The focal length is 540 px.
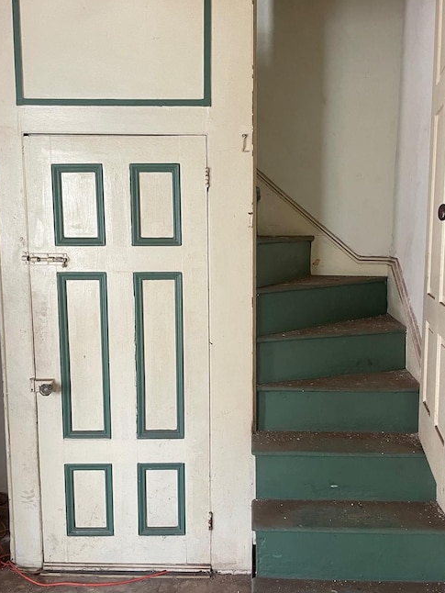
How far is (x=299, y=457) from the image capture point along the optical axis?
2184mm

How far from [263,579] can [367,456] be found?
615mm

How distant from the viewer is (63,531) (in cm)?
243

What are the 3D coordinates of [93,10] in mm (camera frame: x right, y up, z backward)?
(-521, 1154, -2243)

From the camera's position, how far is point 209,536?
7.88 ft

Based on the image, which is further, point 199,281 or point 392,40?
point 392,40

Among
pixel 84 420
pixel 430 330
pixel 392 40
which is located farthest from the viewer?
pixel 392 40

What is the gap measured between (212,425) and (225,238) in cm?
82

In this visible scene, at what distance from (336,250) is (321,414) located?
44.6 inches

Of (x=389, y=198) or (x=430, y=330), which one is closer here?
(x=430, y=330)

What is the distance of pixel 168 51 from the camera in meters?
2.24

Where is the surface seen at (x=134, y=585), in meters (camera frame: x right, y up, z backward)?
(-0.38, -1.25, -2.35)

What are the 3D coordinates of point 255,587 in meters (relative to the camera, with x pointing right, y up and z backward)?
(0.12, -1.07, -1.98)

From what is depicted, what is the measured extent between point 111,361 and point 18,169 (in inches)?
35.2

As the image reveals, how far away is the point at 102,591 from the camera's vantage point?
230cm

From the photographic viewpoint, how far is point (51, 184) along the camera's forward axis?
2.31 m

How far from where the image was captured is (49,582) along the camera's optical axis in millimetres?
2372

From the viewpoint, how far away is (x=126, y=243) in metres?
2.33

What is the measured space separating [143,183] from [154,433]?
42.5 inches

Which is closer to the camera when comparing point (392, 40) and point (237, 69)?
point (237, 69)

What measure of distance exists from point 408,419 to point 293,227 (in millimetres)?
1329

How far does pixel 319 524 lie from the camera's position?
202 centimetres

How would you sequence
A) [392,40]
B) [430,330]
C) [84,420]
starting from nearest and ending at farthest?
[430,330], [84,420], [392,40]
